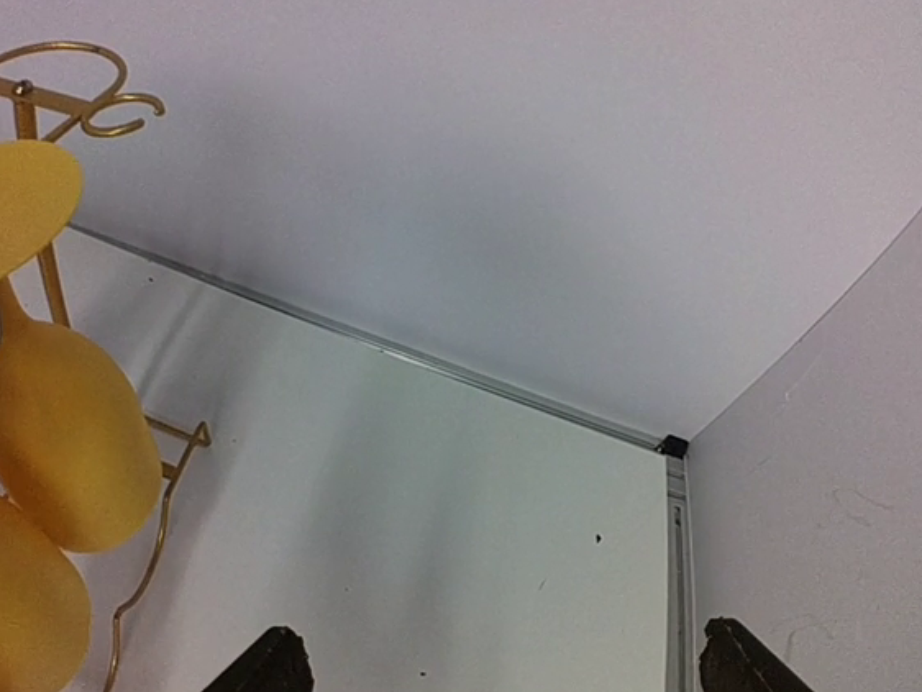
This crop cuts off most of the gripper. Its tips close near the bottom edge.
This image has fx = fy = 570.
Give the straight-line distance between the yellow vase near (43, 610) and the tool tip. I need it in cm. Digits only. 18.3
